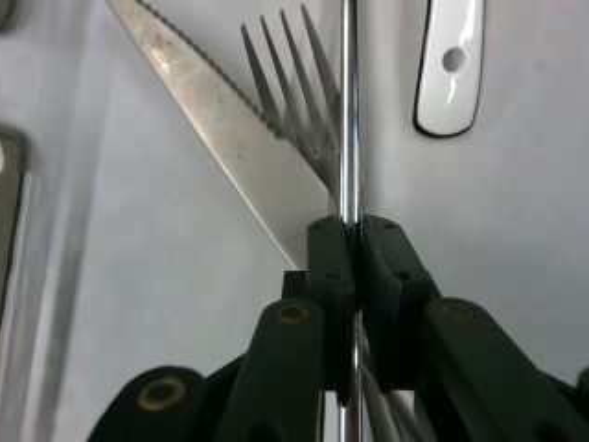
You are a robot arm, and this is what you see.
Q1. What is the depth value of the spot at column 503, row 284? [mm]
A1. ~116 mm

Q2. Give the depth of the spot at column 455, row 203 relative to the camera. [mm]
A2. ~117 mm

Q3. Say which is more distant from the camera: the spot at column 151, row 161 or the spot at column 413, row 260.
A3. the spot at column 151, row 161

